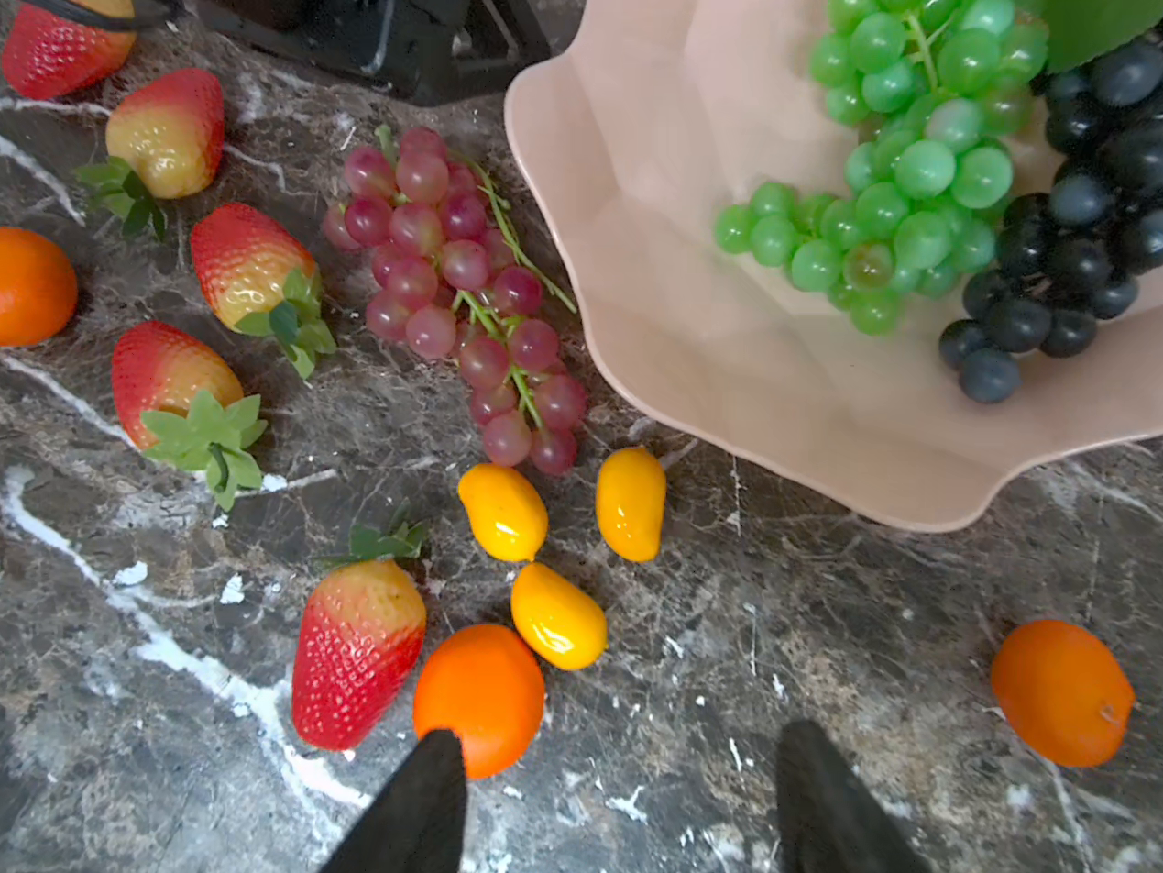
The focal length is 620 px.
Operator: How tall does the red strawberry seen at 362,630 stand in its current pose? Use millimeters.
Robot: about 32 mm
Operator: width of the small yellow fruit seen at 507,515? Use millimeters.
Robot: about 27 mm
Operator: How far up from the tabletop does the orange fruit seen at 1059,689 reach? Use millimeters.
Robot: about 32 mm
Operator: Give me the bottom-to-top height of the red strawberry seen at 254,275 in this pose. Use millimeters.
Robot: about 34 mm
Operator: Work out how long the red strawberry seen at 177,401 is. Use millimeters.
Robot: about 59 mm
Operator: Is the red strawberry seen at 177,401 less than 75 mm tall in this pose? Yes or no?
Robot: yes
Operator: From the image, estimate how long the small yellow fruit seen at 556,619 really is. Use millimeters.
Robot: about 38 mm
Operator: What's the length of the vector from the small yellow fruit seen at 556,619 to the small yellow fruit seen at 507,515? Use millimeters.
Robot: about 38 mm
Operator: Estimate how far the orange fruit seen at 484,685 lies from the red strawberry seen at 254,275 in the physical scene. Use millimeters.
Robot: about 162 mm
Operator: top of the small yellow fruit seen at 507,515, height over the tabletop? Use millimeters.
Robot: about 20 mm
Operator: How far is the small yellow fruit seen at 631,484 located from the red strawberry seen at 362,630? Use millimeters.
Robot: about 101 mm
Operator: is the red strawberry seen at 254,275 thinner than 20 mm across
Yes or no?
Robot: no
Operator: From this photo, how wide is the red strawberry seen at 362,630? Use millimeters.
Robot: about 38 mm
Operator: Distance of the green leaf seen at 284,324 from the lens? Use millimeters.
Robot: about 228 mm
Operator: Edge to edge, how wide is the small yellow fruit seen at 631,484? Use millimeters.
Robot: about 25 mm
